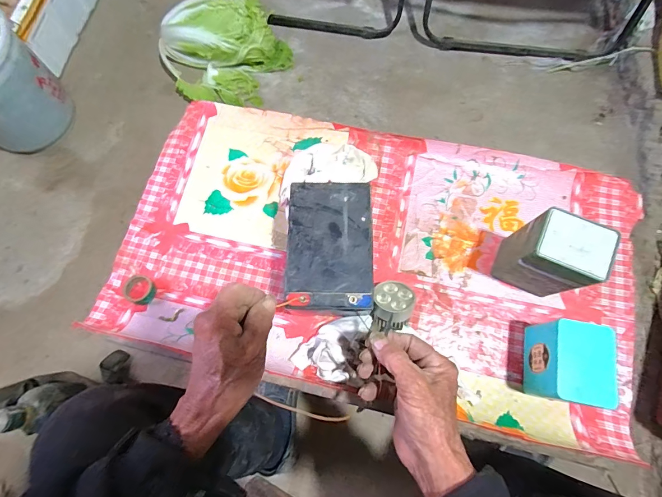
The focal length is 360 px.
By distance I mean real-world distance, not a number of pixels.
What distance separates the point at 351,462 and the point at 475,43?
3.507 feet

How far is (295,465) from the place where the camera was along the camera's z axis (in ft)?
2.308

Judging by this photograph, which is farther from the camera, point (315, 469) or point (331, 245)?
point (315, 469)

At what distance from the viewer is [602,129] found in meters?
0.892

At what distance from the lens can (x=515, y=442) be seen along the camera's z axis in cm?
43.3

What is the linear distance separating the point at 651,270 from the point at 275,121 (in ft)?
2.780

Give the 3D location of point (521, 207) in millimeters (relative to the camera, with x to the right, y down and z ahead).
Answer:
(277, -60, 524)

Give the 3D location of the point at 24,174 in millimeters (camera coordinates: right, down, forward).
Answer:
(-749, -182, 877)

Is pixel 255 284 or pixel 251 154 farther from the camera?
pixel 251 154

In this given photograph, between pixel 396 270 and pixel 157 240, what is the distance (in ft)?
1.130

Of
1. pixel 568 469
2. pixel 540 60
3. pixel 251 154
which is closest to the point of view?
pixel 251 154

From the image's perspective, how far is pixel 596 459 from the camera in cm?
42.4

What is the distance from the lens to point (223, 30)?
0.891 m

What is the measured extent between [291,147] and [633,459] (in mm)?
568

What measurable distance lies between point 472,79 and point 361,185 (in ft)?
2.468

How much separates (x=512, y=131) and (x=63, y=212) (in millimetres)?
1125

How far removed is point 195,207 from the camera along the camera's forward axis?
20.98 inches

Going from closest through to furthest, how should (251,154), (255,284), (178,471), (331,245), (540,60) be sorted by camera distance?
1. (178,471)
2. (331,245)
3. (255,284)
4. (251,154)
5. (540,60)

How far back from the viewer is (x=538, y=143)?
896 millimetres

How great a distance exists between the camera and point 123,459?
0.272 m

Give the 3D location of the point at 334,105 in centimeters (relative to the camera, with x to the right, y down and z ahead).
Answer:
(1.0, -37.3, 93.4)

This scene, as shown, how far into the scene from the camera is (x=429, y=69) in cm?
98.0

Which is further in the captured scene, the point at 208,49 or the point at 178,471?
the point at 208,49
